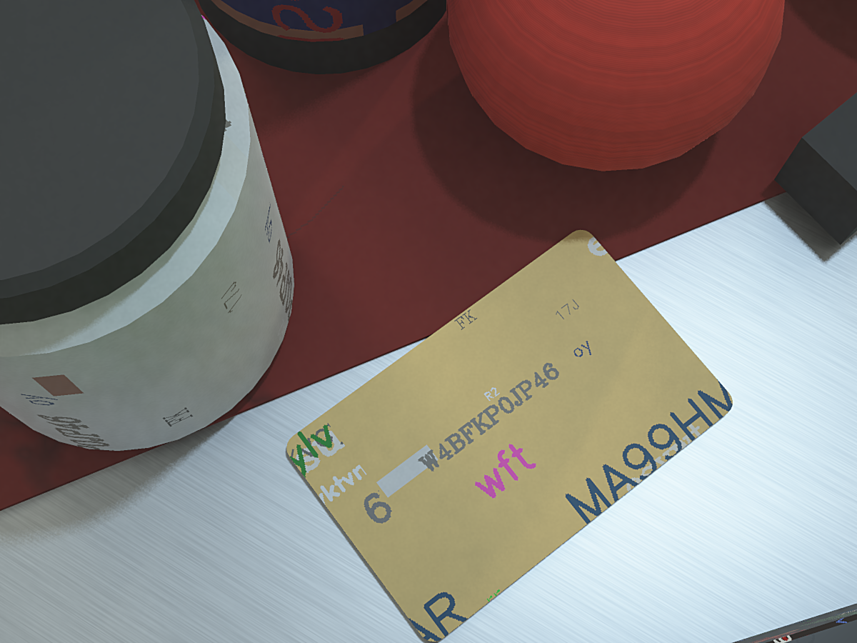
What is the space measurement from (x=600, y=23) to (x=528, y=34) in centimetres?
1.5

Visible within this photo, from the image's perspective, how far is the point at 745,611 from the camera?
0.821ft

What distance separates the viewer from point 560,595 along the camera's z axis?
251 millimetres

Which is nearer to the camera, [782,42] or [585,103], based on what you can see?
[585,103]

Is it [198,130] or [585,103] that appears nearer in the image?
[198,130]

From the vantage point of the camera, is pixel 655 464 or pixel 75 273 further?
pixel 655 464

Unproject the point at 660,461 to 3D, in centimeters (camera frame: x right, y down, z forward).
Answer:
(5.1, 3.1, 25.8)

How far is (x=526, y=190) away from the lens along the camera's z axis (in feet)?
0.915

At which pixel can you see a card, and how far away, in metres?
(507,432), 0.260 metres

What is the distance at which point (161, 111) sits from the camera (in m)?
0.177

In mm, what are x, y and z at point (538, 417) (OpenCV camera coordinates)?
(24, 21, 261)

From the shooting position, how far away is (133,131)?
6.92 inches

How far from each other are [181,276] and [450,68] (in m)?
0.122

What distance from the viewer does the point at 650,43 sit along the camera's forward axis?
0.225 m

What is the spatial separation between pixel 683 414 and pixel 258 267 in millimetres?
101

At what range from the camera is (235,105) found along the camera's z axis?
19.7 centimetres

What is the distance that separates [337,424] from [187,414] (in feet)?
0.114

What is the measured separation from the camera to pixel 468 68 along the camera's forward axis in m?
0.250
